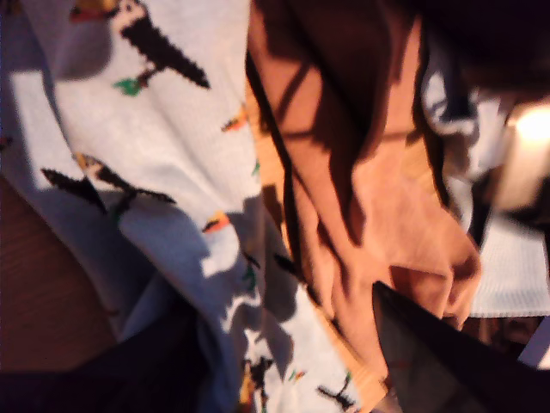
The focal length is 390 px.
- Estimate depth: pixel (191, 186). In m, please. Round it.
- 0.11 m
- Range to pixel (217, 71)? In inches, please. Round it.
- 4 in
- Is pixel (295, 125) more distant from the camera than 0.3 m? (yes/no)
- no
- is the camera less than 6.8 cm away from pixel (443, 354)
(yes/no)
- no
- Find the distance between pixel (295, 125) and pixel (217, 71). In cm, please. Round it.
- 7 cm
